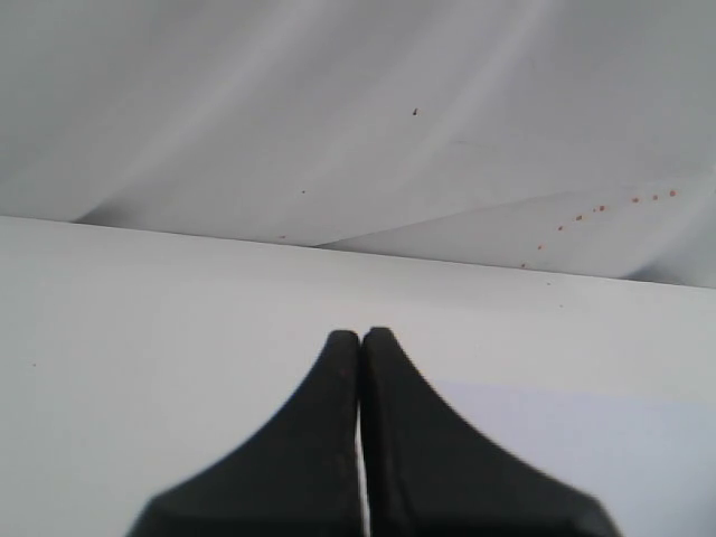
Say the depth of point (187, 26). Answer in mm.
566 millimeters
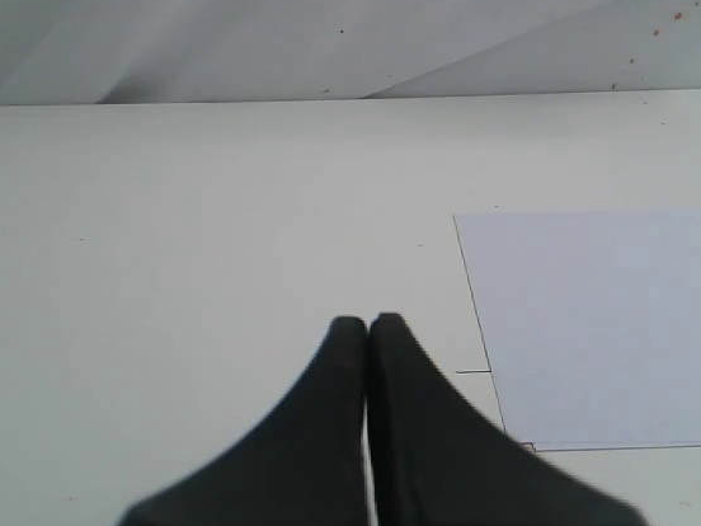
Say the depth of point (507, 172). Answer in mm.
545 millimeters
